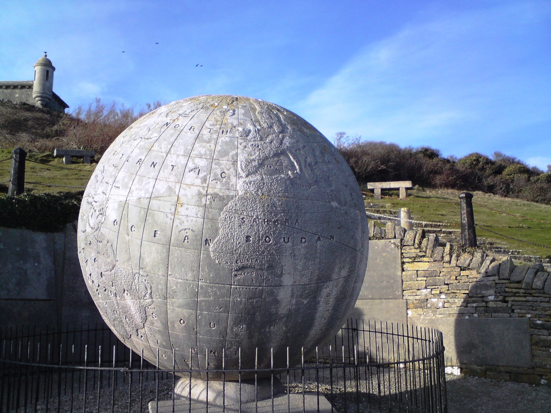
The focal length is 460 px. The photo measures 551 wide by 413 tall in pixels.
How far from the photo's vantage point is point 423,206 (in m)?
22.9

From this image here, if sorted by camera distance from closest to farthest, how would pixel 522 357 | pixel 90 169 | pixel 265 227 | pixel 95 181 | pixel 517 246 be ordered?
pixel 265 227 < pixel 95 181 < pixel 522 357 < pixel 517 246 < pixel 90 169

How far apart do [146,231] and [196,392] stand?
1.95m

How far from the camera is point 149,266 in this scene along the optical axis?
434cm

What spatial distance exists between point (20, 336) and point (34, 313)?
21.8 inches

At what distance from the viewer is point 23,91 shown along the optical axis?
41000mm

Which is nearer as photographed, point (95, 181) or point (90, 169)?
point (95, 181)

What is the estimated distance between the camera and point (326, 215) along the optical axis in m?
4.55

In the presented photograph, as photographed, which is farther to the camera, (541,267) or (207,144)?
(541,267)

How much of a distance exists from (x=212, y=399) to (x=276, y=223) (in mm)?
2106

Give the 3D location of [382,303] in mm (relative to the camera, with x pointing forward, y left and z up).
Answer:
(9820, -2293, -2092)

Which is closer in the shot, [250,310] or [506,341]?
[250,310]

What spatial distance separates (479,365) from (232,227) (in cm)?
676

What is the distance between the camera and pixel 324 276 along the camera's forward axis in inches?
179

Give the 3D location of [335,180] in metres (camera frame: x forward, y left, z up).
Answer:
(4.85, -0.64, 0.28)

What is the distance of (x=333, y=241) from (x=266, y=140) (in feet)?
4.03

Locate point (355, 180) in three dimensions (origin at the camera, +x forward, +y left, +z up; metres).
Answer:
(5.52, -0.97, 0.31)

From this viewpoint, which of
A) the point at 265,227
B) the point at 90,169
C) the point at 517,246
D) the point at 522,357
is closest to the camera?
the point at 265,227

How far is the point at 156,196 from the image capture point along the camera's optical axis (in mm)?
4375

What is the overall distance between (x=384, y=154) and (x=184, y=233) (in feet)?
119

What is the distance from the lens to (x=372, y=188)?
27672 millimetres

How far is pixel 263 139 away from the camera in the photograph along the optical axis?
15.4 feet

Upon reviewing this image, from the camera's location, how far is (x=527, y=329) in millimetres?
8211
